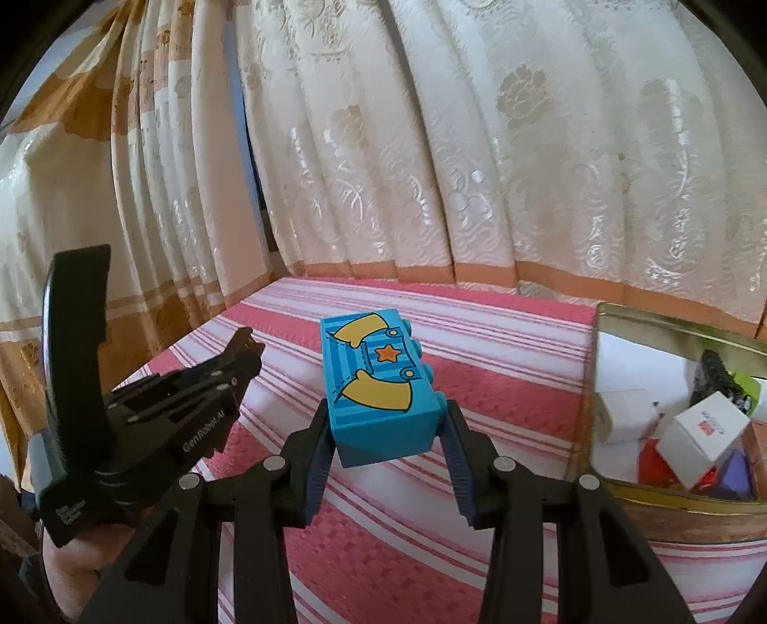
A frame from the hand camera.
Suppose a camera move to centre the white block at <627, 414> is too small. Which side of centre will the white block at <627, 414> still be on, left or right?
[A] left [B] right
=> [B]
Ignoring the half of the frame that the white block at <627, 414> is in, which half remains to look at, right or left?
[A] left [B] right
=> [A]
Someone ordered these by distance from the lens, farthest first: the white block at <627, 414>, then the blue toy brick at <384, 408>. Is that wrong or correct?
[A] correct [B] wrong
=> [A]
If depth keying removed only the more distant of the white block at <627, 414> and the blue toy brick at <384, 408>, would the blue toy brick at <384, 408> stay in the picture?
[A] no [B] yes
=> [B]
